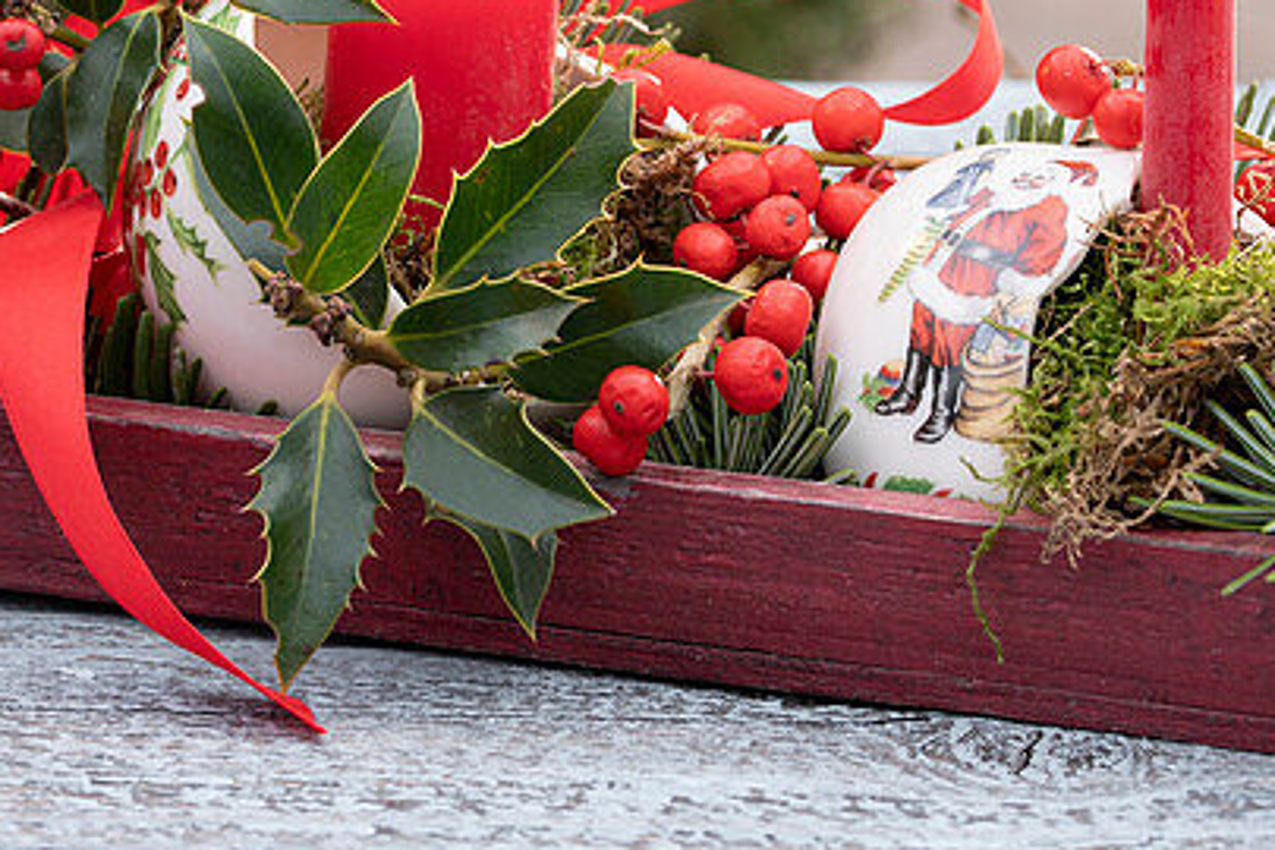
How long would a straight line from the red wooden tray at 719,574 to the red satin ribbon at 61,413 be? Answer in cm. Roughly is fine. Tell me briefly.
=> I'd say 12 centimeters.
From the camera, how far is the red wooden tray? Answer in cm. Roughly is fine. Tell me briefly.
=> Roughly 94 centimeters.
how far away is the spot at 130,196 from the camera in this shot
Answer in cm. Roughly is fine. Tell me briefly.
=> Looks like 97 centimeters.
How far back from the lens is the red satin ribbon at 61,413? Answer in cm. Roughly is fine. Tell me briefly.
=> The camera is 93 centimeters from the red satin ribbon at 61,413.
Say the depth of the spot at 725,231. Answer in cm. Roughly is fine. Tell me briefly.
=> Roughly 98 centimeters.
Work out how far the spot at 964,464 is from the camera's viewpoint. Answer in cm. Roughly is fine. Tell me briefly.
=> Close to 93 centimeters.
